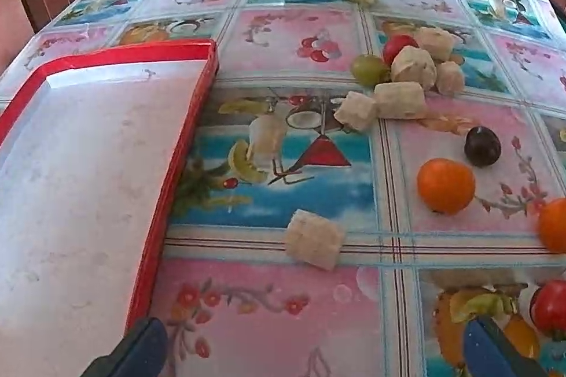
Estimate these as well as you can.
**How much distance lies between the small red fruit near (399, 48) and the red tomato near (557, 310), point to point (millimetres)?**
Straight line: 221 mm.

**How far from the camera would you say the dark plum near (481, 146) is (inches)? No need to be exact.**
That's 8 in.

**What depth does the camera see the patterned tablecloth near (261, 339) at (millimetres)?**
It's about 164 mm away.

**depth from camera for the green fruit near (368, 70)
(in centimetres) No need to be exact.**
25 cm, roughly.

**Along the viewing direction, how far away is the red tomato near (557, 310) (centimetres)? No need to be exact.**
Depth: 15 cm.

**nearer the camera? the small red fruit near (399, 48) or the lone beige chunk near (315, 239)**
The lone beige chunk, I think.

